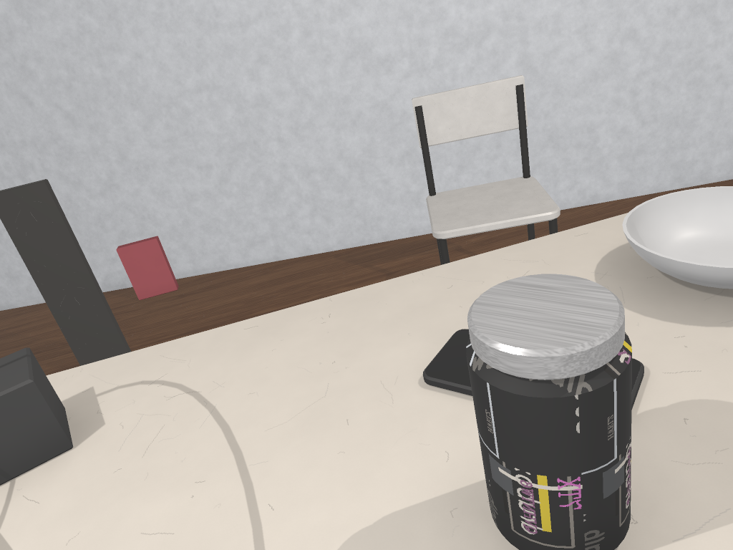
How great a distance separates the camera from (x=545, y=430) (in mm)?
225

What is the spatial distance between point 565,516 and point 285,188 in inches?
111.16

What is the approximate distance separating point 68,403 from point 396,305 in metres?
0.312

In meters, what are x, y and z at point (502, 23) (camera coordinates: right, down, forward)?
(0.636, -1.179, 2.554)

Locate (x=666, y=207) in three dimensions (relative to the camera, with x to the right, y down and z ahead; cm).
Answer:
(28.5, -6.4, 51.9)

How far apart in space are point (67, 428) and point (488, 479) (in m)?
0.351

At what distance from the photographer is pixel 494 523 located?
29.5 centimetres

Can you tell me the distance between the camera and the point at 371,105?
2744 mm

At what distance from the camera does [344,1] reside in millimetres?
2534

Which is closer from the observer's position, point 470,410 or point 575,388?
point 575,388

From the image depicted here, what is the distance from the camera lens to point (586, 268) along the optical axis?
0.511 meters

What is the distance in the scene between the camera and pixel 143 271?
9.856ft

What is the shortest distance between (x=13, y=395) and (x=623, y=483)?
0.402 metres

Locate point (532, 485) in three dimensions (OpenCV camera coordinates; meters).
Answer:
(0.074, 0.094, 0.243)

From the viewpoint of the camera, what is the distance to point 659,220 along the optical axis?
20.30 inches

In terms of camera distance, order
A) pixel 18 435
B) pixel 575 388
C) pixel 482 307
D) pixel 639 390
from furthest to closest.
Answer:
pixel 18 435
pixel 639 390
pixel 482 307
pixel 575 388

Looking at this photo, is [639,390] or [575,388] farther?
[639,390]

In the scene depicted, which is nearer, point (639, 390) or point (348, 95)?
point (639, 390)

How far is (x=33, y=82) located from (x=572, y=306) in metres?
3.229

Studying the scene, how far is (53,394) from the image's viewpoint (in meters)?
0.457

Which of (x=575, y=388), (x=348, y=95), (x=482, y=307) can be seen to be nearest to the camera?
(x=575, y=388)

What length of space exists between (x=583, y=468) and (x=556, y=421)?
0.030 metres

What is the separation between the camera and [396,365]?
0.439 m
